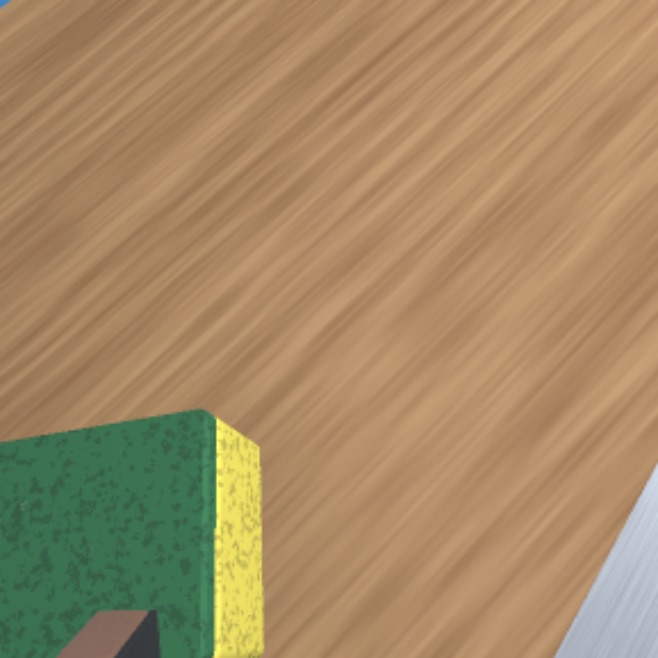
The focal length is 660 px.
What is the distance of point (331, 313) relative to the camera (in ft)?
0.693

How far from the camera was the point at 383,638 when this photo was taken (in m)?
0.167

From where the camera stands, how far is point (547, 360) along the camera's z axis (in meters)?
0.184

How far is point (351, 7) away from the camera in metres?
0.267

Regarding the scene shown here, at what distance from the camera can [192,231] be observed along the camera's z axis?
0.241 metres

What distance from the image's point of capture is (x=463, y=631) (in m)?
0.162
